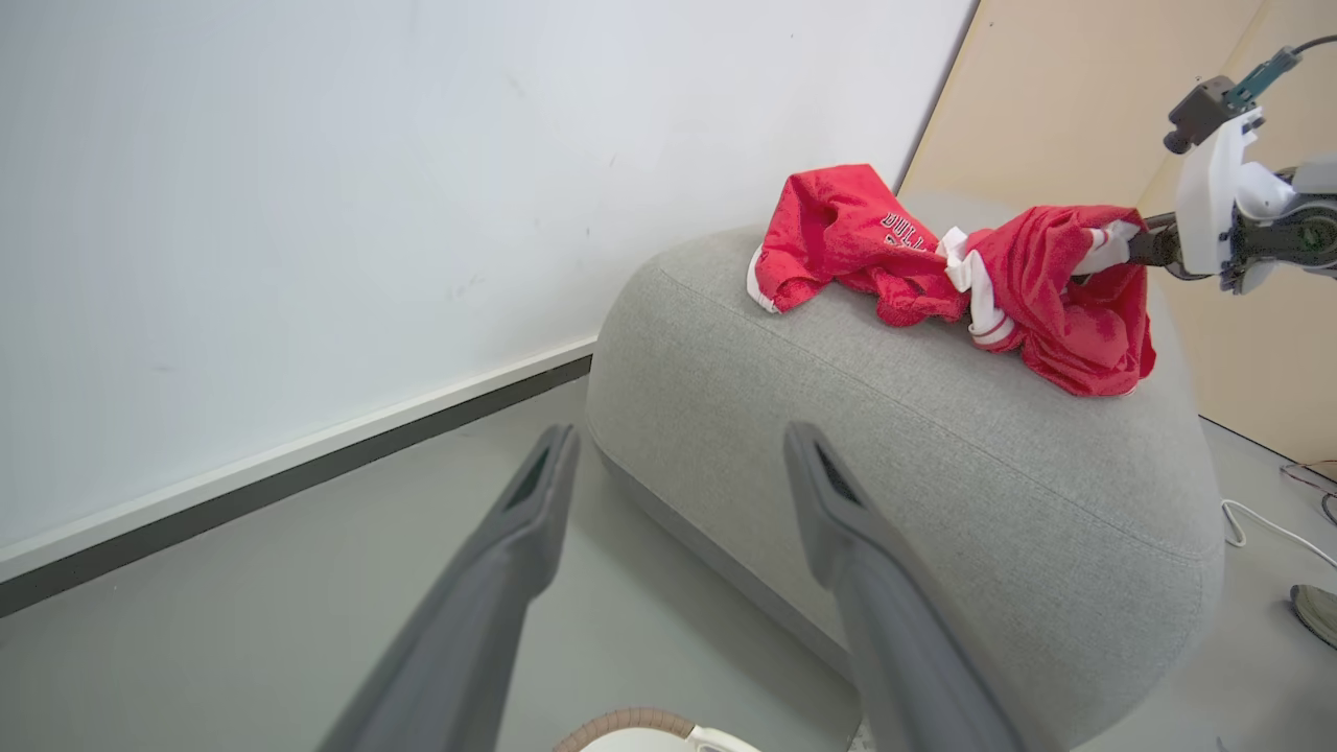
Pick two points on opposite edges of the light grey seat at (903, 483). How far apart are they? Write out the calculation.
Real span ≈ 55.0 cm
Edges: (586, 409), (1222, 559)
Apparent span = √((1222 - 586)² + (559 - 409)²) = 653 px
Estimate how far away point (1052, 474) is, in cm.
34.9
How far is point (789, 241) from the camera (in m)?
0.473
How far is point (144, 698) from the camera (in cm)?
38.5
